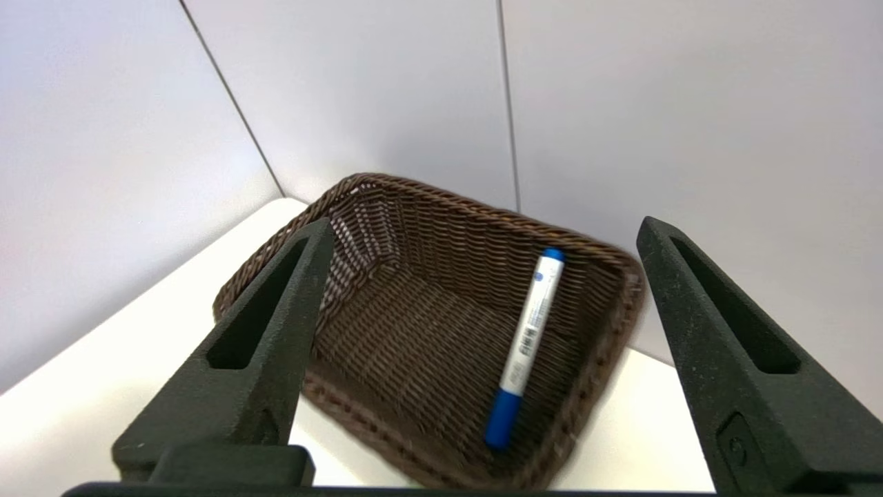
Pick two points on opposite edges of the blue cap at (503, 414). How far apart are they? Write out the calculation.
True size ≈ 4.2 cm
Endpoints: (493, 449), (510, 392)
Size in the image = √((510 − 493)² + (449 − 392)²) = 59 px
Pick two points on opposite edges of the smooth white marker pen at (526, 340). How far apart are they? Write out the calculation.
True size ≈ 14.9 cm
Endpoints: (492, 448), (555, 249)
Size in the image = √((555 − 492)² + (448 − 249)²) = 209 px
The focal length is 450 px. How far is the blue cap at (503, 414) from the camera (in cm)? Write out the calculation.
Distance from the camera = focal length × true size ÷ size in the image = 450 × 4.2 ÷ 59 = 32.0 cm
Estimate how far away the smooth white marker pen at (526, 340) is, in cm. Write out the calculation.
Distance from the camera = focal length × true size ÷ size in the image = 450 × 14.9 ÷ 209 = 32.1 cm
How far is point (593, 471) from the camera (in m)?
0.311
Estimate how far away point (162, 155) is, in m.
0.513
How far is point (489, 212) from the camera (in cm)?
36.2
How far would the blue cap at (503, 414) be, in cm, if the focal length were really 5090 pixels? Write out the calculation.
Distance from the camera = focal length × true size ÷ size in the image = 5090 × 4.2 ÷ 59 = 362.3 cm
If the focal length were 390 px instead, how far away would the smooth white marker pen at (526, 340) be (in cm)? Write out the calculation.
Distance from the camera = focal length × true size ÷ size in the image = 390 × 14.9 ÷ 209 = 27.8 cm
